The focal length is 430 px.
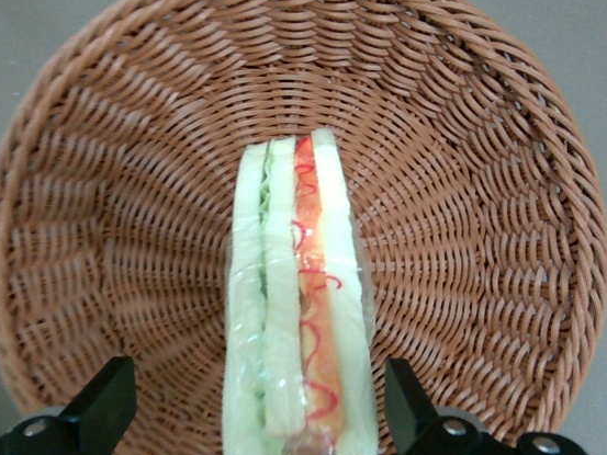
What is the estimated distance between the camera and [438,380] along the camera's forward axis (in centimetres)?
24.4

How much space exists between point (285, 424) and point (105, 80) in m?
0.171

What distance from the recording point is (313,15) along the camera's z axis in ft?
0.659

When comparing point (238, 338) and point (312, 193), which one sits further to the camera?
point (312, 193)

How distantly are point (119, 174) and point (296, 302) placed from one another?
0.139 metres

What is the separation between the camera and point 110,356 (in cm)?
23.8

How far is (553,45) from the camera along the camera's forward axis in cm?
24.6

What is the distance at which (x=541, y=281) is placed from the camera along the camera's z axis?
21.2 centimetres

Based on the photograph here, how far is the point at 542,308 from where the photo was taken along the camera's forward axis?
8.33 inches

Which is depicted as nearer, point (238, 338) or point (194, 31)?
point (238, 338)

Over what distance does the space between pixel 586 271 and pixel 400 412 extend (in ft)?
0.414

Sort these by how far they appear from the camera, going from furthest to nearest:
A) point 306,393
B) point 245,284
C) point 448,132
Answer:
point 448,132
point 245,284
point 306,393

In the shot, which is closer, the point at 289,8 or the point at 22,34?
the point at 289,8

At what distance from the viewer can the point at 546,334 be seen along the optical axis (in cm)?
20.9

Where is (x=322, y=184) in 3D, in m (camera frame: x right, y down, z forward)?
(0.008, -0.019, 0.188)

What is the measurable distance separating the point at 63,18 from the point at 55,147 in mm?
91

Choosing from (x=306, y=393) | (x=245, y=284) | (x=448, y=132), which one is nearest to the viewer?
(x=306, y=393)

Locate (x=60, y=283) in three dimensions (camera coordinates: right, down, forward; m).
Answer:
(-0.129, 0.030, 0.222)

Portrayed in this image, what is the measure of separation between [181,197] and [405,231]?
125mm

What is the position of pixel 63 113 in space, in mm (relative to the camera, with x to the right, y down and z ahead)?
(-112, -53, 195)

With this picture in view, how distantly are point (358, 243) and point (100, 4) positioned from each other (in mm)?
201

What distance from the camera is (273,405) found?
0.132 meters

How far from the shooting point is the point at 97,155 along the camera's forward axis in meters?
0.220
